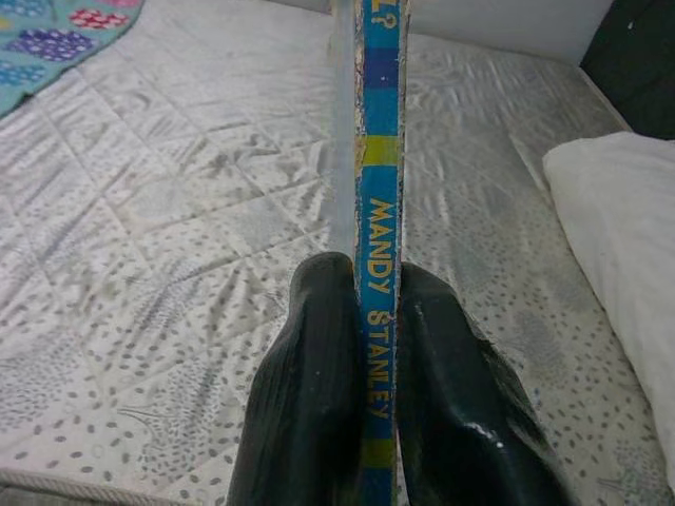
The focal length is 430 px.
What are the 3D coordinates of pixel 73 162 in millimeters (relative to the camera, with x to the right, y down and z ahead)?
(-397, -134, 621)

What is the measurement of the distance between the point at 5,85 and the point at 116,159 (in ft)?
0.981

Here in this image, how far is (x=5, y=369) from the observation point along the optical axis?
1.309 feet

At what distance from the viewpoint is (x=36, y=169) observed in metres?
0.599

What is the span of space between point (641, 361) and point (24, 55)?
112.5cm

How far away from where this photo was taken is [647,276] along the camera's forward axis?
1.702 feet

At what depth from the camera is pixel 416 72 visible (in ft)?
3.533

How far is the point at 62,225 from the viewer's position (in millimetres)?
534

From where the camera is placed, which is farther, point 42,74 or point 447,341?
point 42,74

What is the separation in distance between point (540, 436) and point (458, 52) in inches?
53.32

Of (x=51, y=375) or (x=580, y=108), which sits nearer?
(x=51, y=375)

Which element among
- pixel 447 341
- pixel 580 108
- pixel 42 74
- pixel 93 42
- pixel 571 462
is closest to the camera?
pixel 447 341

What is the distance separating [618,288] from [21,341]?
2.237 ft

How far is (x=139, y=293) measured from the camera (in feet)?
1.573

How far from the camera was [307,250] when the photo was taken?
572 mm

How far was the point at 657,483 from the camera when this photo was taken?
43.3 centimetres

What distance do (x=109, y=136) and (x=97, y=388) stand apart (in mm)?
447

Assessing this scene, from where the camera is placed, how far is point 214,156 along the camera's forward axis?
68.8 cm

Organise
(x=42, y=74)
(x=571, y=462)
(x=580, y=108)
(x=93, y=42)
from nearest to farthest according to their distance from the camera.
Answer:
(x=571, y=462)
(x=42, y=74)
(x=93, y=42)
(x=580, y=108)

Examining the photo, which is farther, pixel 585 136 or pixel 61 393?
pixel 585 136

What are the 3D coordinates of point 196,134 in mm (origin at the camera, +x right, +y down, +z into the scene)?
(-251, -204, 723)

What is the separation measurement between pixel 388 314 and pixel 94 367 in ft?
1.414

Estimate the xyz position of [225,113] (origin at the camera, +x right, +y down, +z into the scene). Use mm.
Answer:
(-221, -261, 788)
